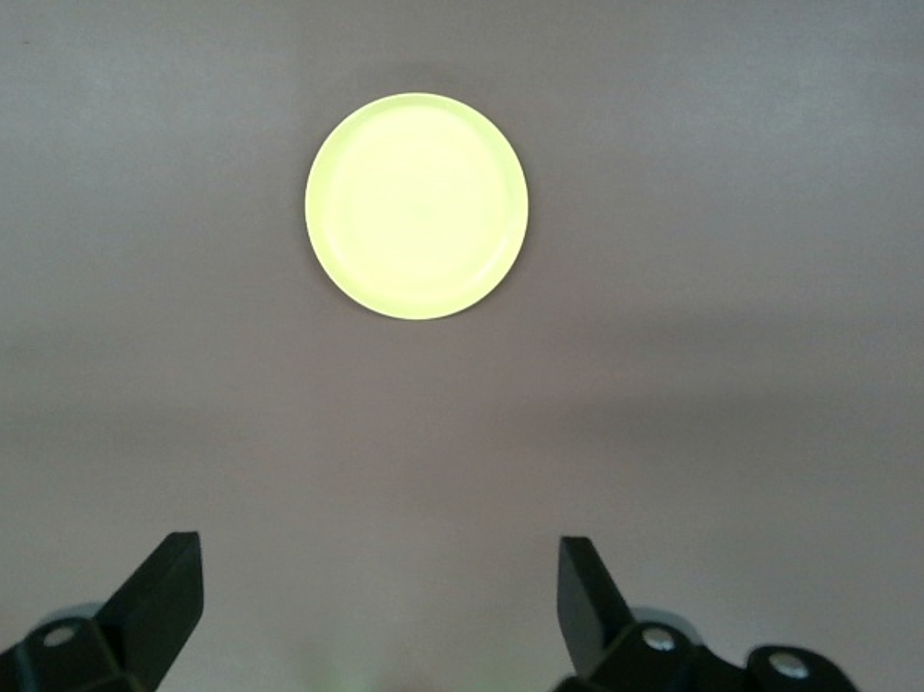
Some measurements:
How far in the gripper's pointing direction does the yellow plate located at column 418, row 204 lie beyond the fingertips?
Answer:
The yellow plate: 370 mm.
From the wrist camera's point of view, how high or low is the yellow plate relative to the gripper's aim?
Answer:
Move 126 mm up.
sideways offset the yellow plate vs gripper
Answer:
Around 8 mm right.
